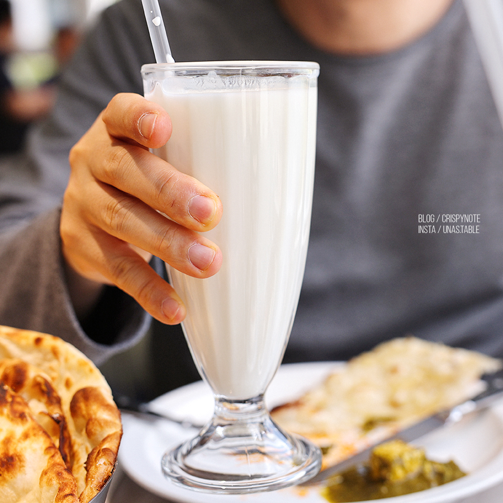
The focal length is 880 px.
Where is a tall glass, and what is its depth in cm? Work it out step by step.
Location: (256, 249)
Opposite edges: (242, 61), (242, 490)
Apparent size = 490 - 61 = 429 px
Real size ≈ 18.5 cm
Distance = focal length × real size / apparent size = 880 × 18.5 / 429 = 37.9 cm
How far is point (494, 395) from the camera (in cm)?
51.2
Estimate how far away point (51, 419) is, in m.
0.34
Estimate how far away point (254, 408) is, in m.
0.40
